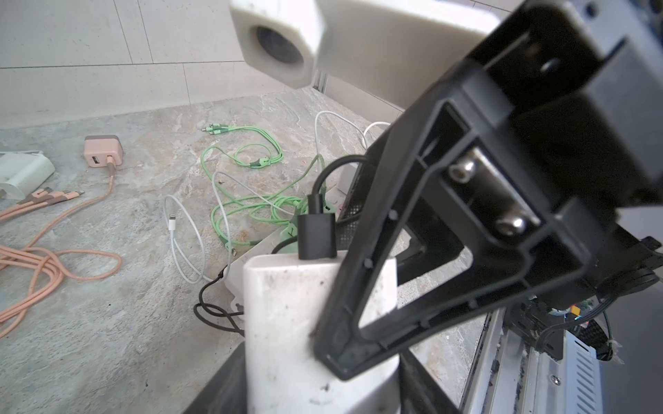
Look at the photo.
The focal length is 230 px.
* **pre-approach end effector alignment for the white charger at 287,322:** Left 0.010 m, up 0.026 m
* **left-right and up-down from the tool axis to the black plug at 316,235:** Left 0.001 m, up 0.045 m
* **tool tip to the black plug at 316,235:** 0.046 m
